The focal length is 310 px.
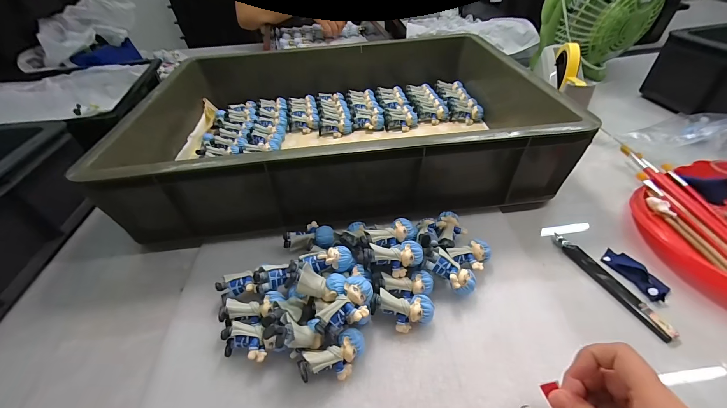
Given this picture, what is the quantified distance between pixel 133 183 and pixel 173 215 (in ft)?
0.177

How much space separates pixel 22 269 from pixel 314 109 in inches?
19.18

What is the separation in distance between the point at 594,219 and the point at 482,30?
22.30 inches

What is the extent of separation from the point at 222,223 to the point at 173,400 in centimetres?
20.3

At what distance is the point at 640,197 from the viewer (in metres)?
0.410

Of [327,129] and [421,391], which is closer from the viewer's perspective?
[421,391]

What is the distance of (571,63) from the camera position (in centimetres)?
53.8

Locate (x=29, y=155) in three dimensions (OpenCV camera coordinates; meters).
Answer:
(-0.424, -0.062, 0.389)

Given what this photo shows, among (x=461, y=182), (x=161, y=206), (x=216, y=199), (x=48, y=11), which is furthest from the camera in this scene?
(x=48, y=11)

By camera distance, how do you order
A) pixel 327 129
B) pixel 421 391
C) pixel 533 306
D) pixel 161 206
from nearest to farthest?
pixel 421 391, pixel 533 306, pixel 161 206, pixel 327 129

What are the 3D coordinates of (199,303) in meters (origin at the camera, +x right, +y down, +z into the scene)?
(-0.184, 0.112, 0.343)

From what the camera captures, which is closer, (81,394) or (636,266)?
(81,394)

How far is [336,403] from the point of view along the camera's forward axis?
265 mm

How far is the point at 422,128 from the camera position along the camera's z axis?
0.595 m

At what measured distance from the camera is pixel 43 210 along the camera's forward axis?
397mm

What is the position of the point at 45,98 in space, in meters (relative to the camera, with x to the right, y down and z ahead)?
(-0.731, -0.243, 0.704)

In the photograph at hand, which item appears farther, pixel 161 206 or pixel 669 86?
pixel 669 86

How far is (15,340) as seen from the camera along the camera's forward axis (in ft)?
1.075

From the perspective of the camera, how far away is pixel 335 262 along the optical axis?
321 mm

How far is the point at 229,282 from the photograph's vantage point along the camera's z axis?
32.9 centimetres

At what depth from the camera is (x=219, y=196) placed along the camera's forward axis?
1.322 feet

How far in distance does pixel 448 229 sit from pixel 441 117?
309 mm

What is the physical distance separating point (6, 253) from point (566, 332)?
2.017 feet
